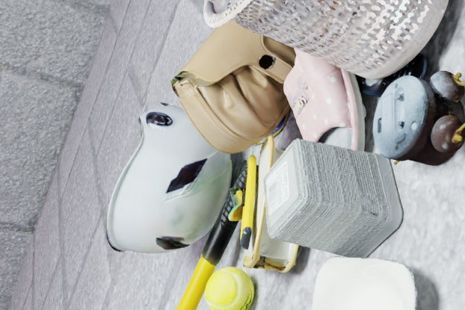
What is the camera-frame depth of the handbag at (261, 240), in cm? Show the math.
Edges: (273, 136), (254, 268)
Real size parallel to the image plane ≈ 17.5 cm
Apparent size = √((273 − 254)² + (268 − 136)²) = 133 px
Focal length ≈ 690 px
Depth = focal length × real size ÷ apparent size = 690 × 17.5 ÷ 133 = 90.8 cm
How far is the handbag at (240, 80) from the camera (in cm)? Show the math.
Edges: (292, 48), (212, 147)
Real size parallel to the image plane ≈ 17.0 cm
Apparent size = √((292 − 212)² + (147 − 48)²) = 127 px
Depth = focal length × real size ÷ apparent size = 690 × 17.0 ÷ 127 = 92.4 cm
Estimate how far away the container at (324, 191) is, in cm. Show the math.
Edges: (265, 198), (400, 198)
Real size parallel to the image plane ≈ 13.9 cm
Apparent size = 400 − 265 = 135 px
Depth = focal length × real size ÷ apparent size = 690 × 13.9 ÷ 135 = 71.0 cm
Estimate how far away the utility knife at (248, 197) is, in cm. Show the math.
Edges: (254, 155), (244, 249)
Real size parallel to the image plane ≈ 12.2 cm
Apparent size = √((254 − 244)² + (249 − 155)²) = 95 px
Depth = focal length × real size ÷ apparent size = 690 × 12.2 ÷ 95 = 88.6 cm
